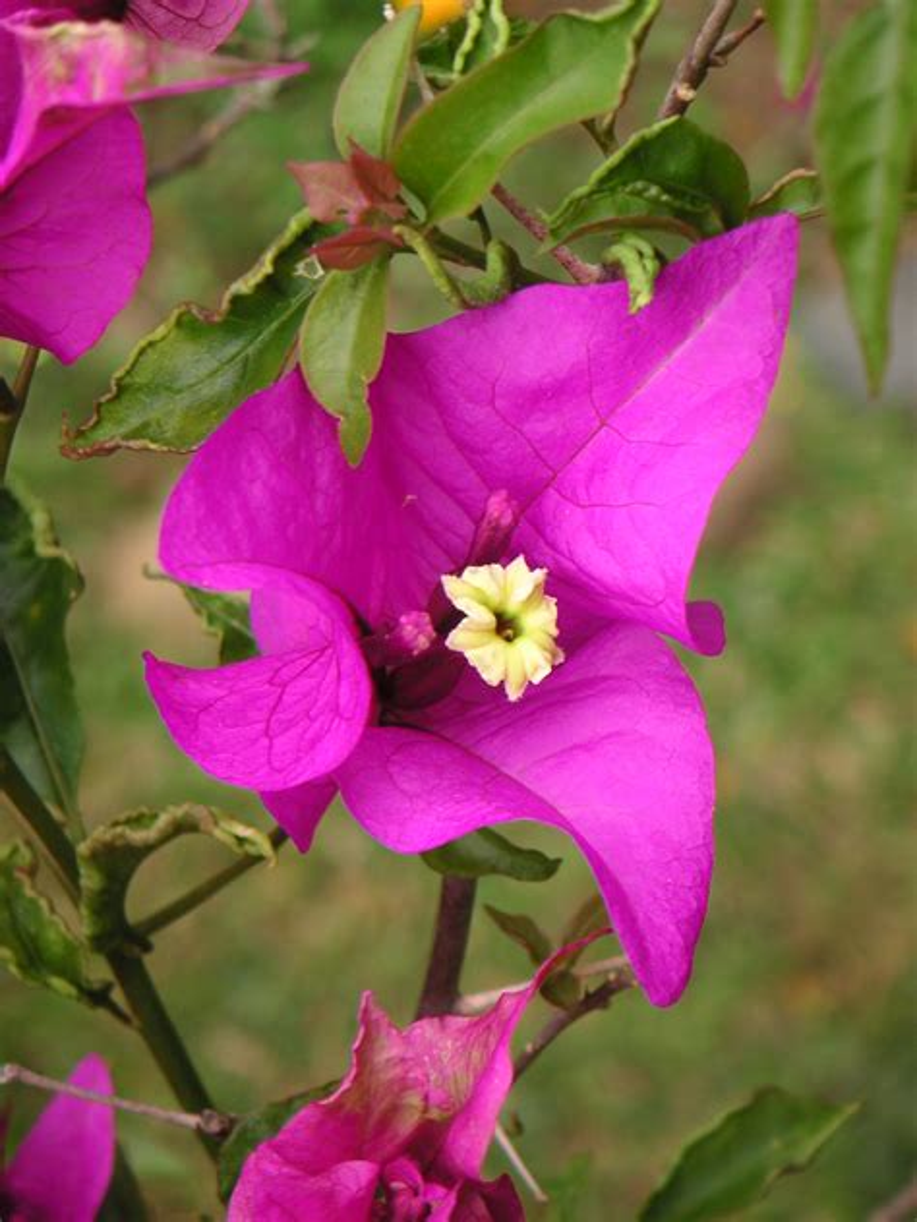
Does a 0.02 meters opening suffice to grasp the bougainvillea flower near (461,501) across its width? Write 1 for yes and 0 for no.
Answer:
0
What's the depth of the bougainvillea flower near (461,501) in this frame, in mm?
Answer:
It's about 170 millimeters away.
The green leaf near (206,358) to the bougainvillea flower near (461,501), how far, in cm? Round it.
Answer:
Just about 2 centimeters.
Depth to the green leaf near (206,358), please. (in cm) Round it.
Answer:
Depth: 16 centimeters.
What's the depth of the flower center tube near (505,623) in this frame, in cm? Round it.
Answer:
The camera is 16 centimeters from the flower center tube near (505,623).
